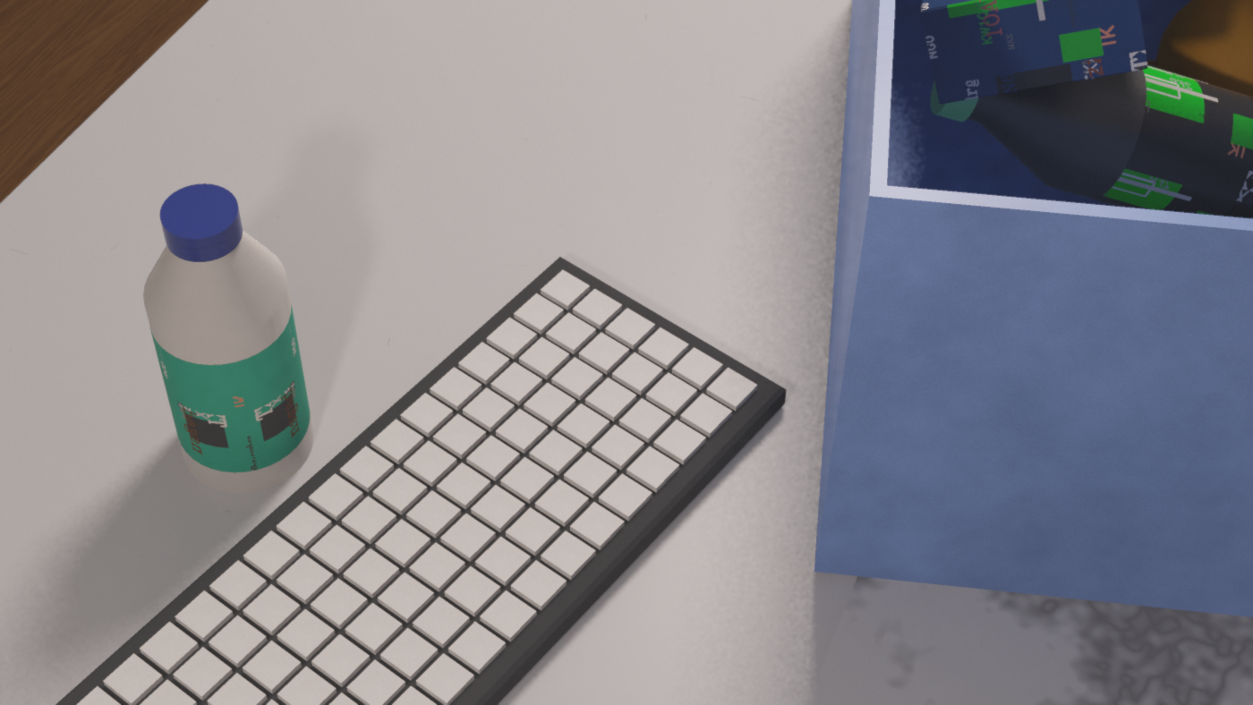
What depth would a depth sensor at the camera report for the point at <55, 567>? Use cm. 82.6 centimetres
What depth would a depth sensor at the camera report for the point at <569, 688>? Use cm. 79.1 centimetres
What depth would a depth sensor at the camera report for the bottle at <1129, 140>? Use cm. 87.4 centimetres
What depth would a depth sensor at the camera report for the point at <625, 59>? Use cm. 104.1 centimetres
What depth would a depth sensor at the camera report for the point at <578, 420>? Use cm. 85.9 centimetres
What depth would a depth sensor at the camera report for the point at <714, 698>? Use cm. 78.9 centimetres
